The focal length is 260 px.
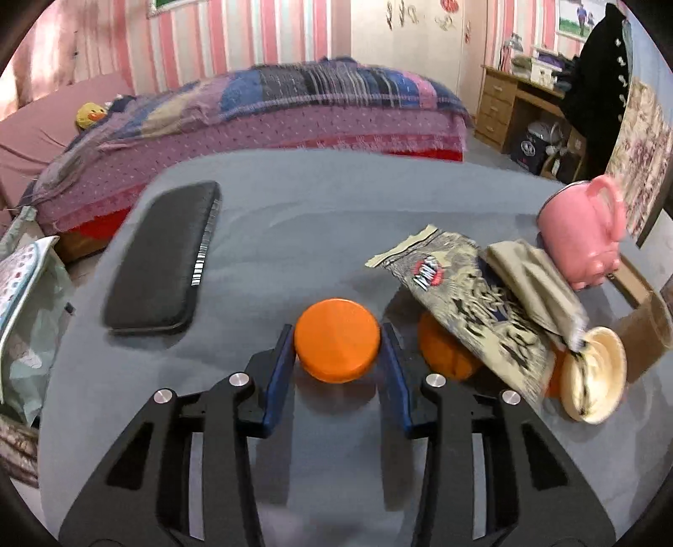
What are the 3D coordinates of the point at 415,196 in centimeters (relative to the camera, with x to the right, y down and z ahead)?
(7.3, -6.6, 22.5)

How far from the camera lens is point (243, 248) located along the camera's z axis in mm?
184

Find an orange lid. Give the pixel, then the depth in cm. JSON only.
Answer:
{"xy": [337, 339], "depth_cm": 10.9}

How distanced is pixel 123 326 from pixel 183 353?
0.171 ft

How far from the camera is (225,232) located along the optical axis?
0.643 ft

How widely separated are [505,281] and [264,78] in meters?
1.095

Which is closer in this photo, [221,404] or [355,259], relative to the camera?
[221,404]

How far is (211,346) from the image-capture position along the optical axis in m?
0.133

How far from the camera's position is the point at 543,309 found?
0.111 meters

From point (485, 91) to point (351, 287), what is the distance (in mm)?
2508

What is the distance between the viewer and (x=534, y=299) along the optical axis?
4.54 inches

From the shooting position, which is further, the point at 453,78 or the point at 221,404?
the point at 453,78

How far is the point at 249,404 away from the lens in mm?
68

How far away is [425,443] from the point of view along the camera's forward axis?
0.323 ft

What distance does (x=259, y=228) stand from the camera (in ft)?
0.648

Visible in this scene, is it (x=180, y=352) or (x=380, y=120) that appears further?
(x=380, y=120)

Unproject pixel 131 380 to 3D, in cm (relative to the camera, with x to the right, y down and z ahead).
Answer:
(-12.6, 6.9, 11.2)

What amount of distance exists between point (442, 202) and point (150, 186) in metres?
0.340
